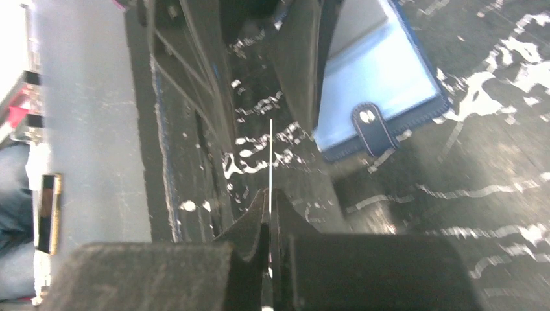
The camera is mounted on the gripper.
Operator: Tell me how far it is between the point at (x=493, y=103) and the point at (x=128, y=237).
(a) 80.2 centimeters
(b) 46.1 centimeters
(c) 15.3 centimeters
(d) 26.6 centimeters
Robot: (b)
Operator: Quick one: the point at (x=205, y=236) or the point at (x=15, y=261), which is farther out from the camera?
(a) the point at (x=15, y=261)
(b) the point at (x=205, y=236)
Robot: (a)
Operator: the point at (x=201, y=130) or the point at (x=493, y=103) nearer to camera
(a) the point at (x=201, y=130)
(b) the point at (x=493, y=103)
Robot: (b)
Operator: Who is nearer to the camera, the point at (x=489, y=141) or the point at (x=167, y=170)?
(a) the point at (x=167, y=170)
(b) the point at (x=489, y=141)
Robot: (b)
